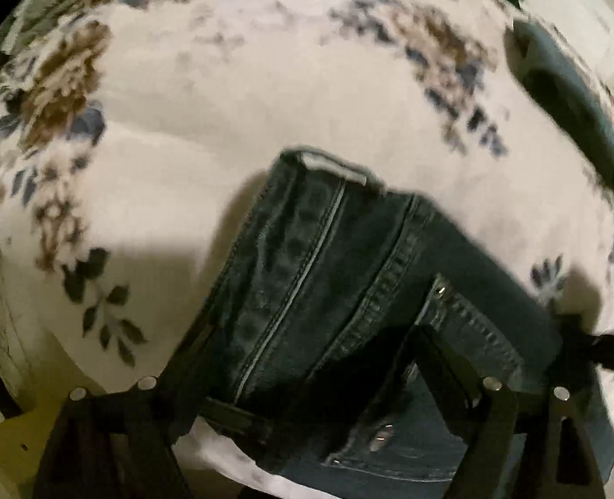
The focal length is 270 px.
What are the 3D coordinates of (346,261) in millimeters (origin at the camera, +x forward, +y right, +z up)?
(119, 17, -5)

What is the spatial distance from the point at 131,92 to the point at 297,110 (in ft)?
0.463

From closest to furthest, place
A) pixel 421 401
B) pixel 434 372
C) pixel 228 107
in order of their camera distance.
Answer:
pixel 434 372 → pixel 421 401 → pixel 228 107

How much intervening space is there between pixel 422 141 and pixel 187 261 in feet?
0.573

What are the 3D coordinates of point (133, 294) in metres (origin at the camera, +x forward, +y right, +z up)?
(0.153, -0.115, -0.030)

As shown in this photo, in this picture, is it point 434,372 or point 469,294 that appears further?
point 469,294

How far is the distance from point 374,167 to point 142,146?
0.545 feet

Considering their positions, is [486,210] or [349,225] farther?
[486,210]

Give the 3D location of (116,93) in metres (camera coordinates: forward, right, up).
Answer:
(0.157, -0.162, 0.130)

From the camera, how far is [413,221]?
124 millimetres

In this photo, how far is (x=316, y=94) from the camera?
0.538 feet

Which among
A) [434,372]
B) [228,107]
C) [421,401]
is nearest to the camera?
[434,372]

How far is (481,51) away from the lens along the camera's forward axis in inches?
7.65

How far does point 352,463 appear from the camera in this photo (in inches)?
3.98

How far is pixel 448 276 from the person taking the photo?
0.124 metres

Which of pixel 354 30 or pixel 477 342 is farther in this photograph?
pixel 354 30

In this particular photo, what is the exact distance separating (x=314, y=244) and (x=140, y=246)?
120 millimetres

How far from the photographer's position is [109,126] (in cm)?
16.3

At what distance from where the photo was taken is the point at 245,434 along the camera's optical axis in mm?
100

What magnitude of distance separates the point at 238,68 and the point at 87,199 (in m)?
0.150

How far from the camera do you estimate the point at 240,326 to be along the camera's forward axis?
112 millimetres

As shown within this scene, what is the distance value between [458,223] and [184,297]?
184 millimetres

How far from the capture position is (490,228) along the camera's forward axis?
0.163 m
